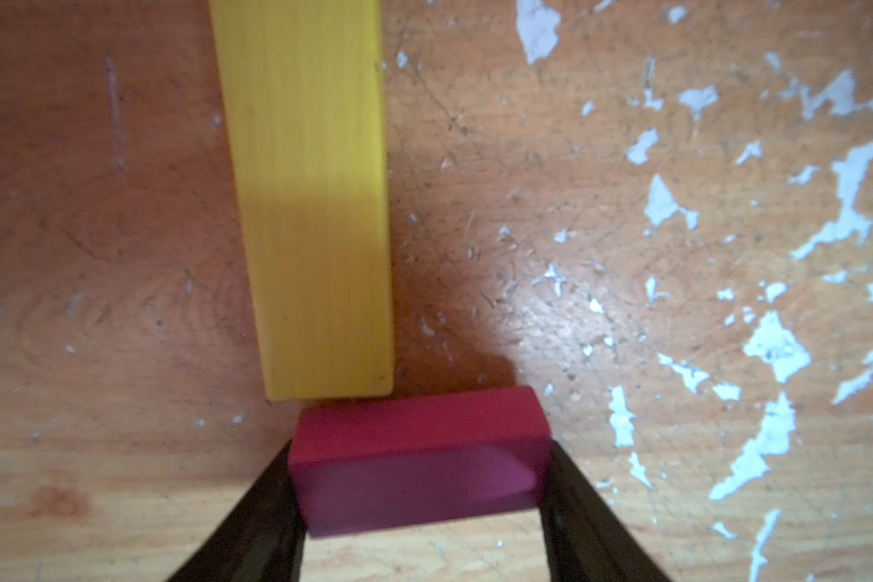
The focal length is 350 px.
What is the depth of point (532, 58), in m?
0.078
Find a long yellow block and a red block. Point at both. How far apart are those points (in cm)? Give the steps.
Long yellow block: pixel (294, 8), depth ≈ 6.2 cm
Red block: pixel (392, 463), depth ≈ 7.9 cm
Gap across the image ≈ 8.6 cm
Depth gap = 7.9 - 6.2 = 1.7 cm
Total distance = √(gap across the image² + depth gap²) = √(8.6² + 1.7²) = 8.8 cm
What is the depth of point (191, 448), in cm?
9.6
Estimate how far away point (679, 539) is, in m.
0.116
